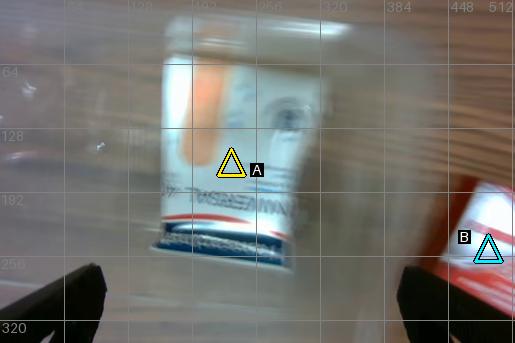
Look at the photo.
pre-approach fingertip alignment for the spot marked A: 1 cm left, then 1 cm up.
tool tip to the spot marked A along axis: 8 cm.
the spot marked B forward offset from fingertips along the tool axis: 7 cm.
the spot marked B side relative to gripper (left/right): Right.
